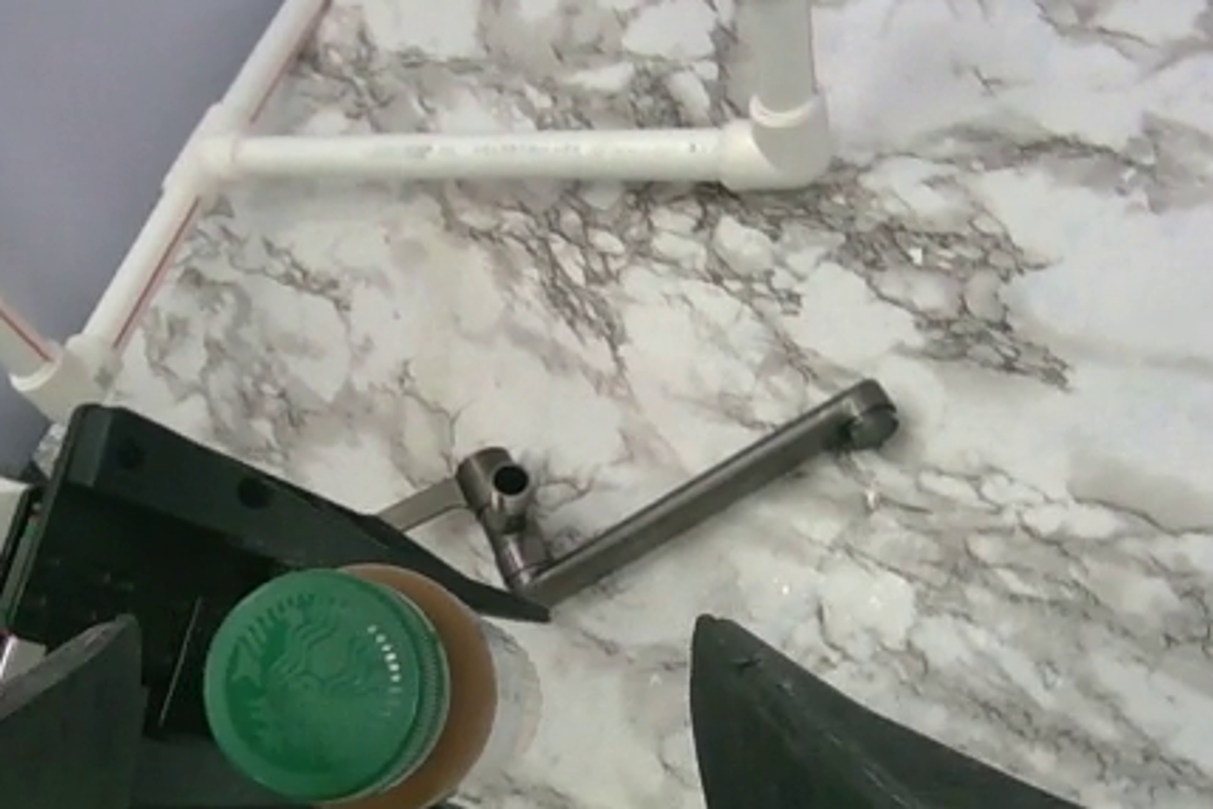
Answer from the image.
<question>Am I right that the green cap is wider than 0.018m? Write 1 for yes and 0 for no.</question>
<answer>1</answer>
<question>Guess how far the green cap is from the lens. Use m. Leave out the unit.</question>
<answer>0.187</answer>
